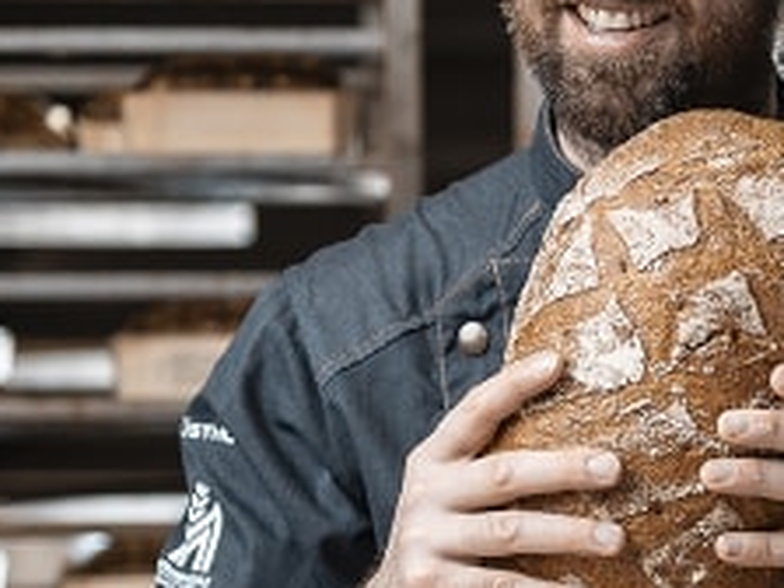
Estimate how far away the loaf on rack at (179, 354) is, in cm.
343.6
